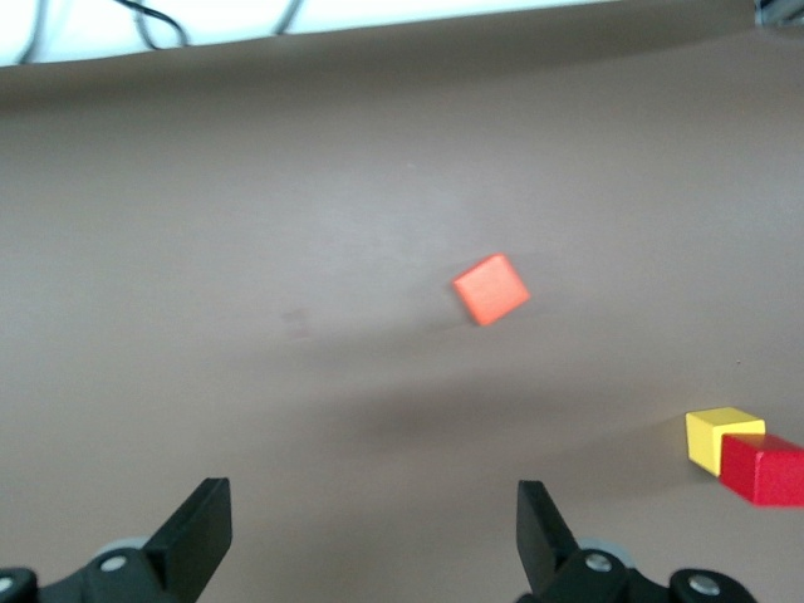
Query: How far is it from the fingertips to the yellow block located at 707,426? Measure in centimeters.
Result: My estimate: 43.4 centimeters.
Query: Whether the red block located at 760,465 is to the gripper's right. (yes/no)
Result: yes
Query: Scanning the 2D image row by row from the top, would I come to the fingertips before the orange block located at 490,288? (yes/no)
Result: No.
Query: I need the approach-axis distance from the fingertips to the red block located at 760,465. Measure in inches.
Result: That'd be 9.3 inches.
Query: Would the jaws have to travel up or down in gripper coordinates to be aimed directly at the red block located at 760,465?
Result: In the tool frame, the vertical direction toward the red block located at 760,465 is down.
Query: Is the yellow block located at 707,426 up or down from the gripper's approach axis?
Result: The gripper should go down.
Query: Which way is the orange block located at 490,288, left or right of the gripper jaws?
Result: Confirmed: right.
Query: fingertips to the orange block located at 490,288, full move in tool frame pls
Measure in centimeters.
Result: Go 8.6 centimeters to the right, 5.5 centimeters up and 28.3 centimeters forward.
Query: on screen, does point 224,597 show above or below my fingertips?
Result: In the camera image, point 224,597 is below the fingertips.
